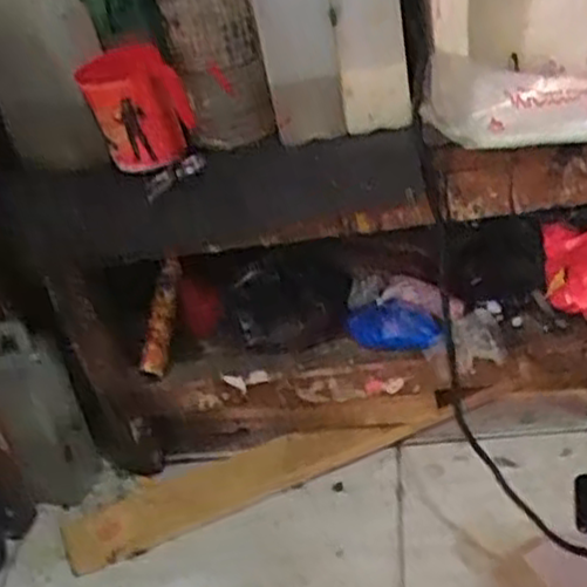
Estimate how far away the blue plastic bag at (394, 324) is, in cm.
84.9
